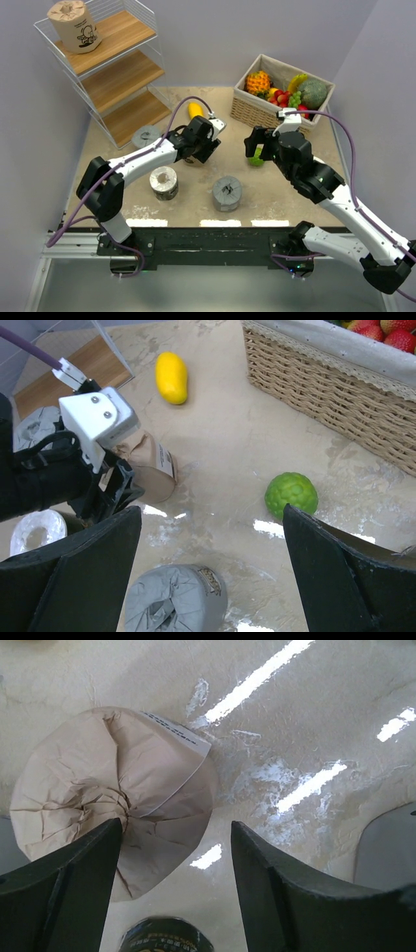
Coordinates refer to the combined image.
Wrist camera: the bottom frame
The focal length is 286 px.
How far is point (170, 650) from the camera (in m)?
0.234
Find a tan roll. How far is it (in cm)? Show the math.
Location: (113, 784)
Edges: (30, 755), (200, 840)
Apparent span = sqrt((200 - 30)^2 + (840 - 755)^2) = 190 px
Physical span ≈ 9.7 cm
Depth = focal length * physical span / apparent span = 286 * 9.7 / 190 = 14.6 cm
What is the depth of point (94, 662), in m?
0.246
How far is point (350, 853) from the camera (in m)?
0.237
